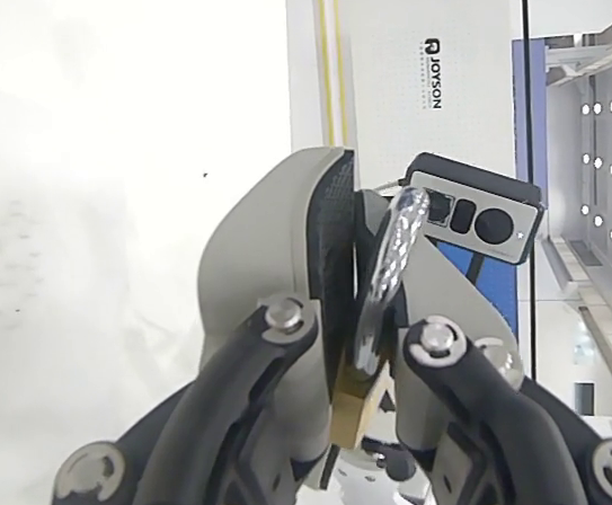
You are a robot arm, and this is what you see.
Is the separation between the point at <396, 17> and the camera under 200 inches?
Yes
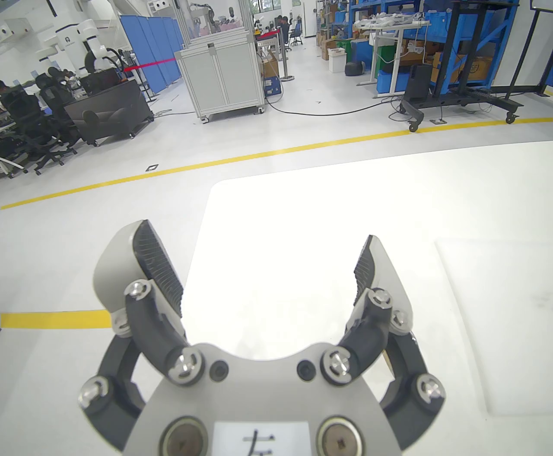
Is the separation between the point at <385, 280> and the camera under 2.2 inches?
No
